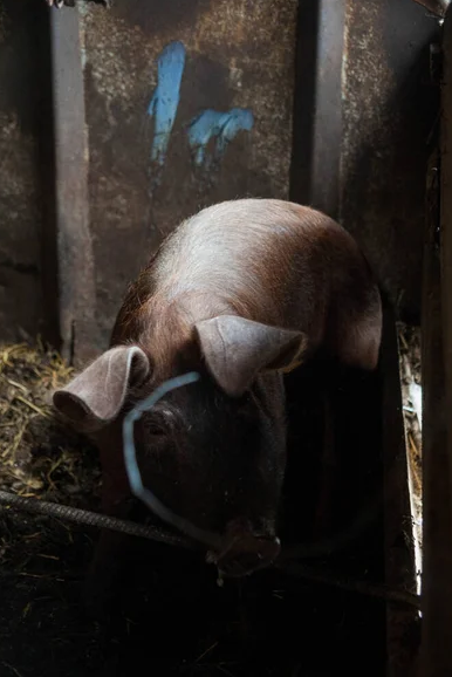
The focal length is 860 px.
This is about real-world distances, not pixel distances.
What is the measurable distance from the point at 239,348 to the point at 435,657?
89 centimetres

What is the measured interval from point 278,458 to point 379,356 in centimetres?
126

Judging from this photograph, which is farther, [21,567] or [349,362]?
[349,362]

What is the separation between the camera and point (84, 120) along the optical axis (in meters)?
4.08

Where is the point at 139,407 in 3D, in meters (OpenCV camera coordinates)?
(-0.25, 0.20, 2.48)

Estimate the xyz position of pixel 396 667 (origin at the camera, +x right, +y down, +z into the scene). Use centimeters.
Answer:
(44, 84, 220)

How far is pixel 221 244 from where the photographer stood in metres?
3.24

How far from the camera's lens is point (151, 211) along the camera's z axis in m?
4.22

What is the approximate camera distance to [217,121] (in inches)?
159

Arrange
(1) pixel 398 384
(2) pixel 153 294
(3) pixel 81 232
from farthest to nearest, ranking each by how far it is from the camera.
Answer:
1. (3) pixel 81 232
2. (1) pixel 398 384
3. (2) pixel 153 294

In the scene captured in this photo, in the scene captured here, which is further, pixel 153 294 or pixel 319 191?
pixel 319 191

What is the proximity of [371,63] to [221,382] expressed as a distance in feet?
7.33

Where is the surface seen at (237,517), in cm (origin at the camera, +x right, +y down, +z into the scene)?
(3, 48, 233)

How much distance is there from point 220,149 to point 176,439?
209cm

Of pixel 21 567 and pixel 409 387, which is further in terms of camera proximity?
pixel 409 387

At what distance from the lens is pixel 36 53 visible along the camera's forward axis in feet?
13.1

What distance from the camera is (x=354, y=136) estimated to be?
4.01m

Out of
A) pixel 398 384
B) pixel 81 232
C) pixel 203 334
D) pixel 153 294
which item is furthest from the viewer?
pixel 81 232

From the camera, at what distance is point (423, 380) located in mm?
2628

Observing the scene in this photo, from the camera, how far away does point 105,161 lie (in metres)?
4.15

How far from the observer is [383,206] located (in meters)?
4.14

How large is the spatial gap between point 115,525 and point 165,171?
219 centimetres

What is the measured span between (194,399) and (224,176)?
2000mm
